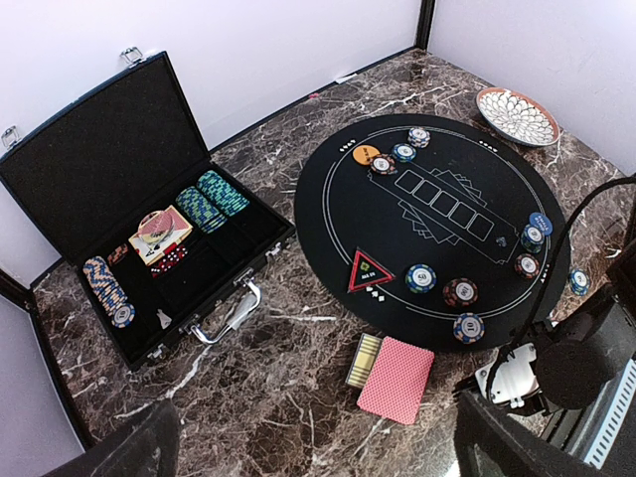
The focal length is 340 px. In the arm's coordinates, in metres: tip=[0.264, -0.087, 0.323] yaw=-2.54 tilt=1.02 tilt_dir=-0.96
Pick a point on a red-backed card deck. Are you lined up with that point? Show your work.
Red-backed card deck: pixel (396, 383)
Where the gripper would land if lowered straight down: (321, 438)
Offset right in the picture ≈ 0.083 m
Offset up in the picture ≈ 0.058 m
Picture right, in the arm's axes = (cos(yaw), sin(yaw)) = (cos(-2.54), sin(-2.54)) = (-0.824, -0.566)
Picture up, in the arm's axes = (-sin(yaw), cos(yaw)) = (0.566, -0.824)
Move = offset right × picture right + offset up × picture up = 0.083 × (-0.824, -0.566) + 0.058 × (0.566, -0.824) = (-0.036, -0.095) m
New position = tip + move = (0.264, -0.087) + (-0.036, -0.095) = (0.228, -0.182) m
Distance to move = √((-0.036)² + (-0.095)²) = 0.102 m
Lined up (within 0.02 m)? 0.102 ≥ 0.02, so no
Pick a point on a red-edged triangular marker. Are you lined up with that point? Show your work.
Red-edged triangular marker: pixel (368, 272)
Where the gripper would land if lowered straight down: (321, 438)
Offset right in the picture ≈ 0.067 m
Offset up in the picture ≈ 0.214 m
Picture right, in the arm's axes = (cos(yaw), sin(yaw)) = (cos(-2.54), sin(-2.54)) = (-0.824, -0.566)
Picture up, in the arm's axes = (-sin(yaw), cos(yaw)) = (0.566, -0.824)
Move = offset right × picture right + offset up × picture up = 0.067 × (-0.824, -0.566) + 0.214 × (0.566, -0.824) = (0.066, -0.214) m
New position = tip + move = (0.264, -0.087) + (0.066, -0.214) = (0.330, -0.301) m
Distance to move = √(0.066² + (-0.214)²) = 0.224 m
Lined up (within 0.02 m)? 0.224 ≥ 0.02, so no
